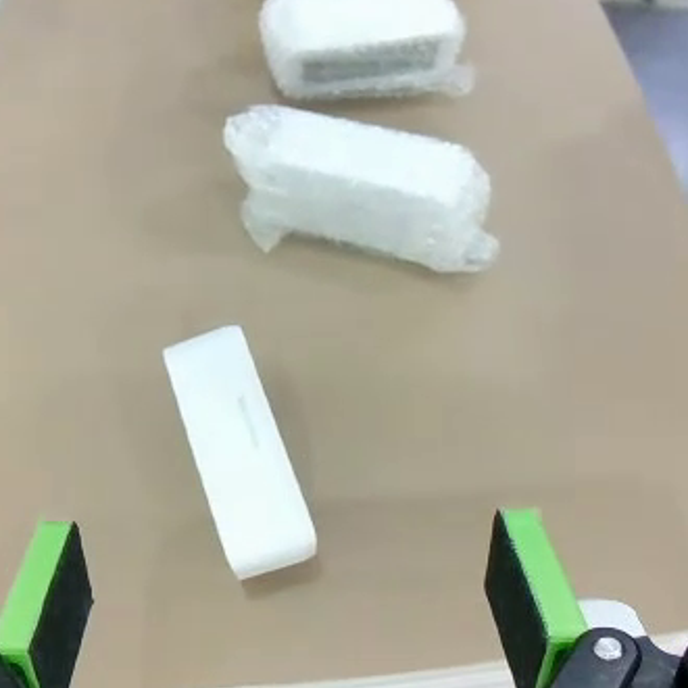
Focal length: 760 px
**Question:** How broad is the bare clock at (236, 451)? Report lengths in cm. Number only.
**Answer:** 4.7

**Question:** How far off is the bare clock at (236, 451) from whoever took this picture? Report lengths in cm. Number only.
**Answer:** 39.7

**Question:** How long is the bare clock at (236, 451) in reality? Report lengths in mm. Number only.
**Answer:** 139

